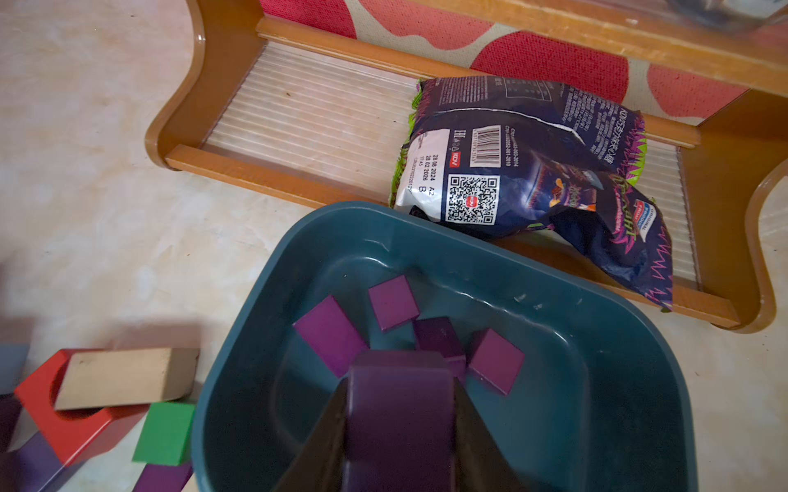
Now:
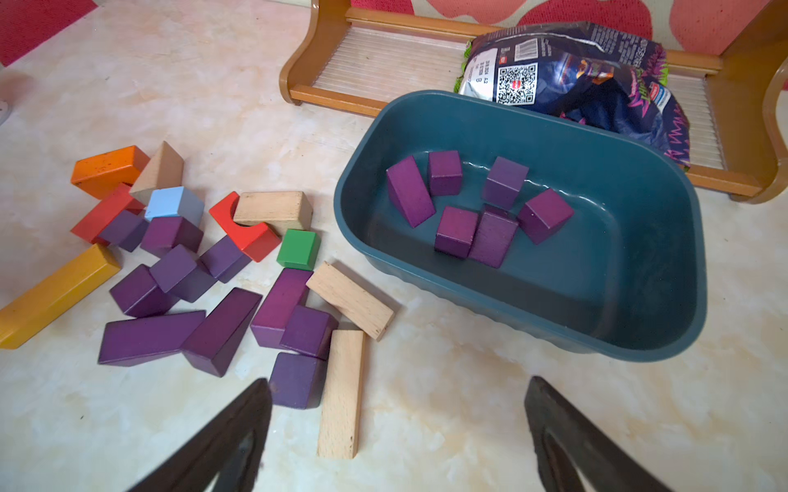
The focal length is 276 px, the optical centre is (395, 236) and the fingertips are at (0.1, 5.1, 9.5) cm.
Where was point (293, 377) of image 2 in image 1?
out of view
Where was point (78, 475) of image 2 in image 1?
out of view
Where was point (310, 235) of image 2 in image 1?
[185, 414]
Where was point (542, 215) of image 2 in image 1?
[497, 379]
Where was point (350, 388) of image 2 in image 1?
out of view
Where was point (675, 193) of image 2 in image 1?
[661, 375]
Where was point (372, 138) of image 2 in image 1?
[272, 277]
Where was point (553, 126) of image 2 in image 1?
[519, 267]
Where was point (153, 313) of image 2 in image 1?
out of view
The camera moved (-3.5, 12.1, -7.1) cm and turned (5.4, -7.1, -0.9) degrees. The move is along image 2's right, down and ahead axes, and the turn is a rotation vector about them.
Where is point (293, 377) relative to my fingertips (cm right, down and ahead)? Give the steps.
Same point in image 1: out of view, so can't triangulate
Depth by eye: about 18.6 cm
Right of the camera: about -6.9 cm
Down from the camera: about 8.9 cm
Offset = (right, down, depth) - fingertips = (-6.9, 8.9, 18.6) - (0.1, 5.1, 9.5) = (-7.0, 3.8, 9.1) cm
Between the fingers? no
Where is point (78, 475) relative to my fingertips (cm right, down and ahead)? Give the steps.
Same point in image 1: out of view, so can't triangulate
Depth by eye: about 19.2 cm
Right of the camera: about -22.0 cm
Down from the camera: about 15.5 cm
Offset = (right, down, depth) - fingertips = (-22.0, 15.5, 19.2) - (0.1, 5.1, 9.5) = (-22.1, 10.4, 9.7) cm
Between the fingers? no
